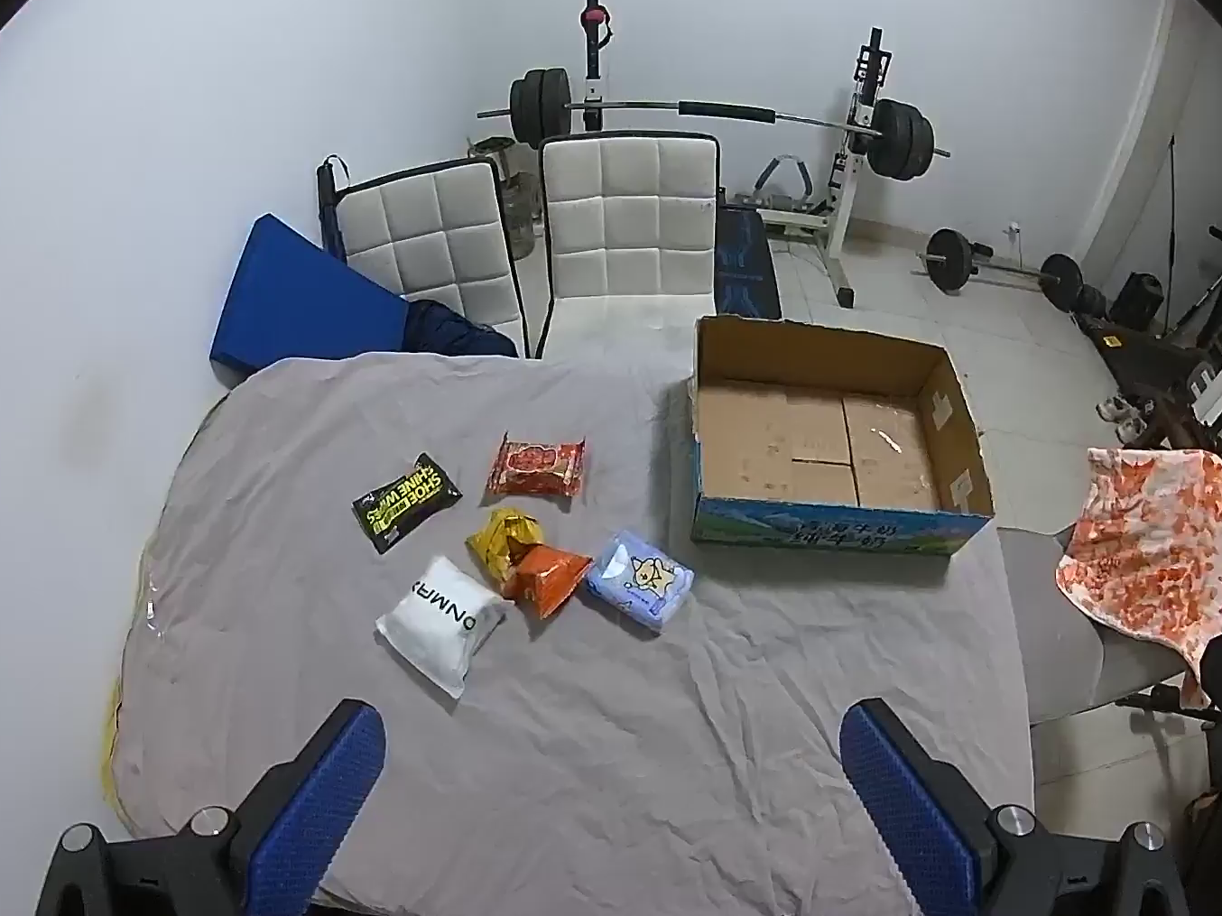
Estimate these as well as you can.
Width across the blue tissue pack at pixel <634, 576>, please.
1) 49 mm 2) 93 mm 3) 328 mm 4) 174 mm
2)

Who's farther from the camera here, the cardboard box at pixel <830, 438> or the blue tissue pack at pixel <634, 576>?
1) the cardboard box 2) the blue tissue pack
1)

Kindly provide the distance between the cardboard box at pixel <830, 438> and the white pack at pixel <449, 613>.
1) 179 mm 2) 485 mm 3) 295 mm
2)

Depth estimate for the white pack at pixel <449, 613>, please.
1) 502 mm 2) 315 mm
1)

